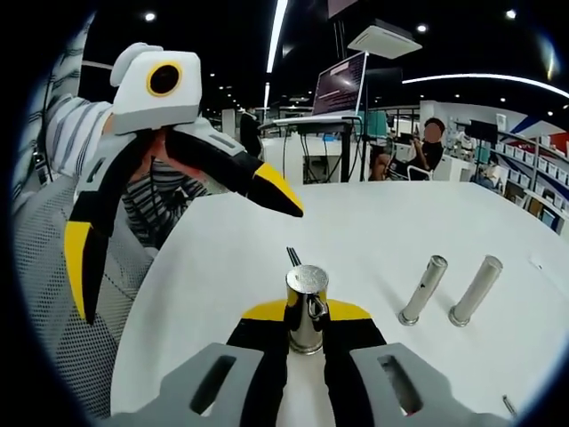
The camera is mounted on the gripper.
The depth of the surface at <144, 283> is 14.9 centimeters.
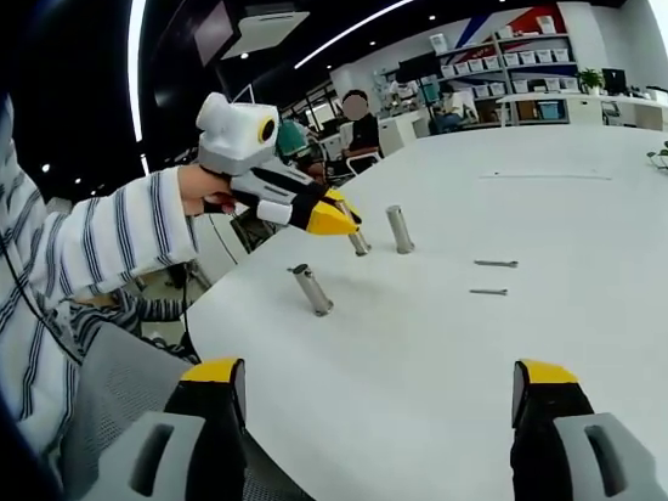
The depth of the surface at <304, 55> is 399.5 centimeters.
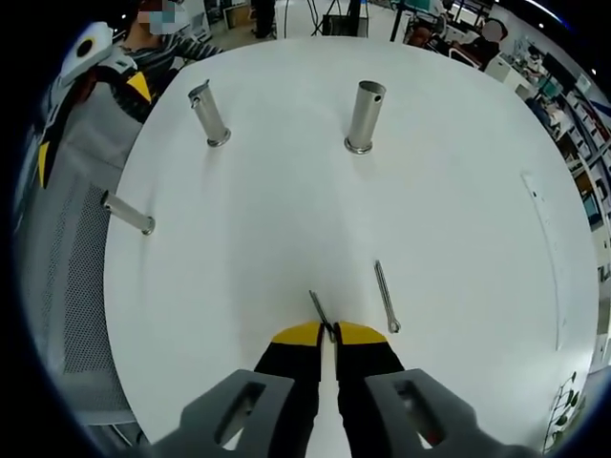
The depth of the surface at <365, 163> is 16.8 centimeters.
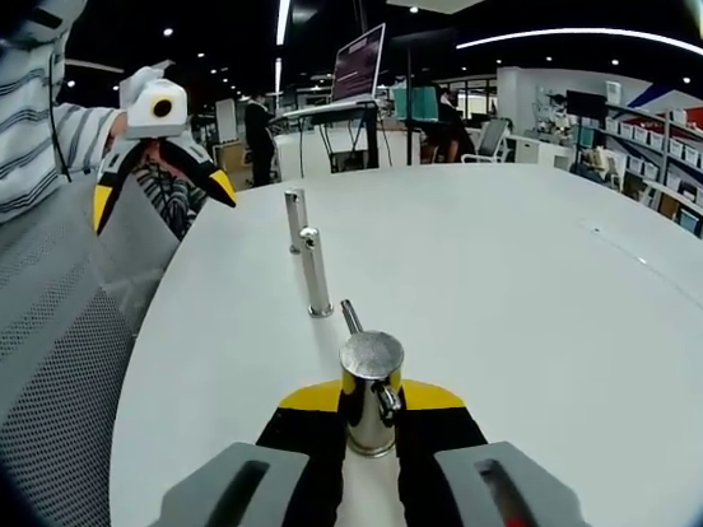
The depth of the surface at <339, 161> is 213.6 centimeters.
